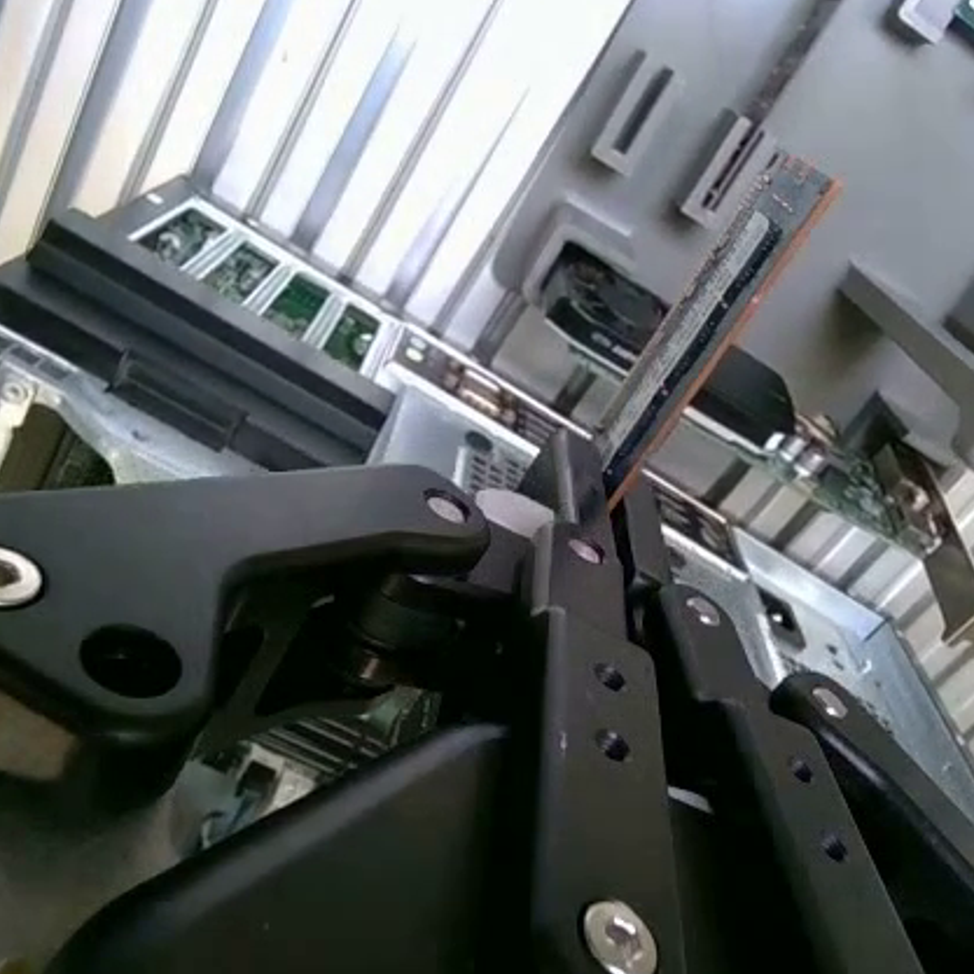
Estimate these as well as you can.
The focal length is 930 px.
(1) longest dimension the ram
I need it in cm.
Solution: 5.2 cm
